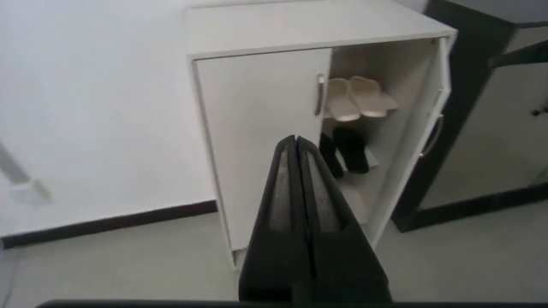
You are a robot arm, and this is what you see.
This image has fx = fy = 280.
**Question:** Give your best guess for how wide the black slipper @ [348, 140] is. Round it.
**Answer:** Close to 8 cm.

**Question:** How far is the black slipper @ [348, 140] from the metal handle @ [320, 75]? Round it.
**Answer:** roughly 41 cm

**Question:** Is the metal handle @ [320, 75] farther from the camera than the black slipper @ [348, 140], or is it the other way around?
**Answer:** The black slipper, it's more distant.

